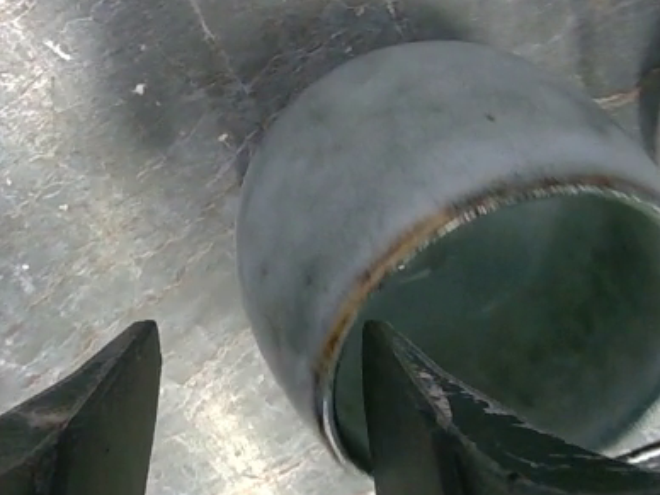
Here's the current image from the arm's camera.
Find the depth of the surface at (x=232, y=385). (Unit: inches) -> 9.0 inches
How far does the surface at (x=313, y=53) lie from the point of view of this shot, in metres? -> 0.178 metres
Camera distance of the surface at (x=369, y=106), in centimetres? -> 13.4 centimetres
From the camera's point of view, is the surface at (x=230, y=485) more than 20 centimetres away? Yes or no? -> Yes
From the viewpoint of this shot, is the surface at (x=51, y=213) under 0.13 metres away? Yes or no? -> No
